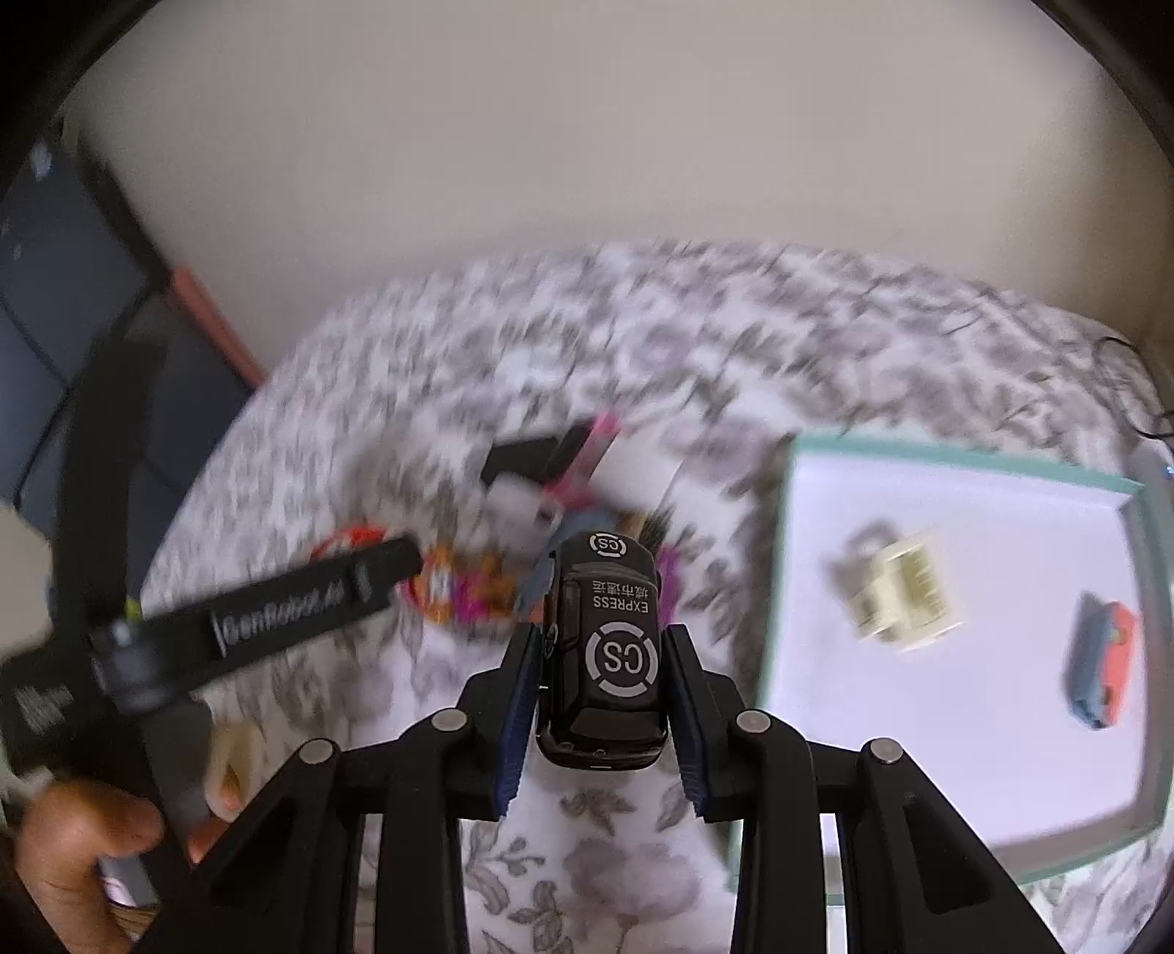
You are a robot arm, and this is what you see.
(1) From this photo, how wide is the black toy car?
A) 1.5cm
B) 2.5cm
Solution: B)
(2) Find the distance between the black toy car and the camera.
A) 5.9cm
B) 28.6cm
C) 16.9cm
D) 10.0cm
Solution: D)
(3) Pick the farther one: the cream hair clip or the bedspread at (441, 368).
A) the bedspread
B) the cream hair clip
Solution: A)
